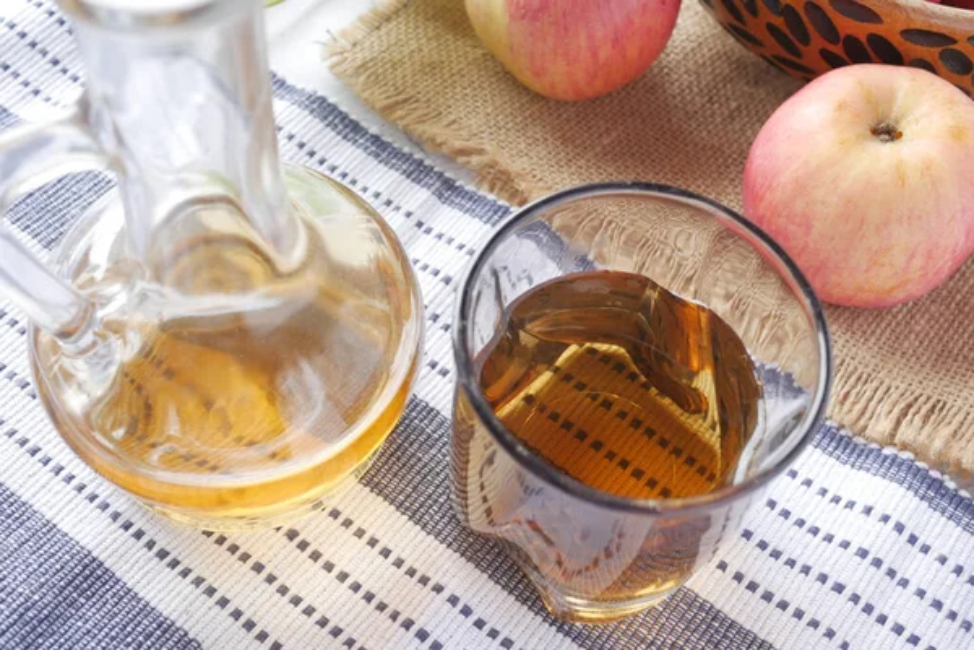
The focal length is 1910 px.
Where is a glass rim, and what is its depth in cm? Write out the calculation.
Position in the image: (577, 485)
Edge pixels: (456, 319), (830, 384)
Apparent size = √((830 - 456)² + (384 - 319)²) = 380 px
Actual size ≈ 8.3 cm
Depth = focal length · actual size / apparent size = 1910 · 8.3 / 380 = 41.7 cm
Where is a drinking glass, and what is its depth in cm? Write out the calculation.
Position in the image: (572, 512)
Edge pixels: (555, 613), (698, 197)
Apparent size = √((698 - 555)² + (613 - 197)²) = 440 px
Actual size ≈ 10.4 cm
Depth = focal length · actual size / apparent size = 1910 · 10.4 / 440 = 45.1 cm
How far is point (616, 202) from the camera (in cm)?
46.1
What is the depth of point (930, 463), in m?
0.519
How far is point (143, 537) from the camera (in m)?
0.489
